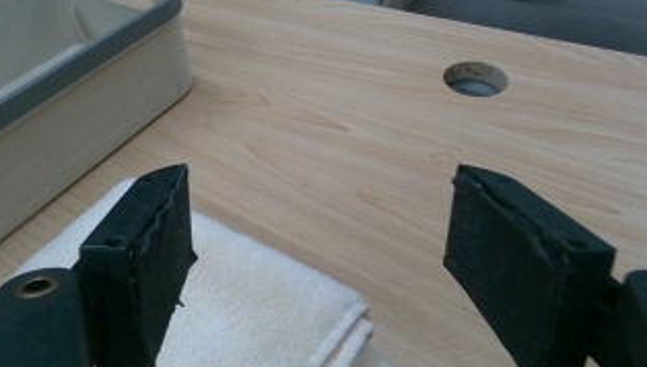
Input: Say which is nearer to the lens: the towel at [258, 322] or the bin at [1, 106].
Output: The towel.
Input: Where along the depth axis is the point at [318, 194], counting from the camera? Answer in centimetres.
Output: Close to 29.5 cm.
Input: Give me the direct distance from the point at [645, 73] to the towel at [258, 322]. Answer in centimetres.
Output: Approximately 35.9 cm.
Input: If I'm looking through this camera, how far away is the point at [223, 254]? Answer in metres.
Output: The camera is 0.204 m from the point at [223, 254].
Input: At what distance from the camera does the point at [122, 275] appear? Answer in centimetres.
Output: I'd estimate 6.5 cm.
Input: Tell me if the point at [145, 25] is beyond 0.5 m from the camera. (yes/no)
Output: No
